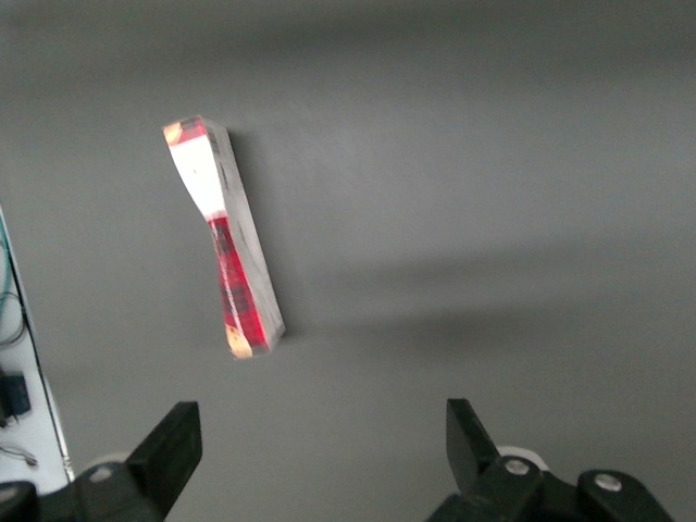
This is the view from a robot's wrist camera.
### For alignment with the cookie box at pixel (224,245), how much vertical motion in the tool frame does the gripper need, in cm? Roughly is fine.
up: 3

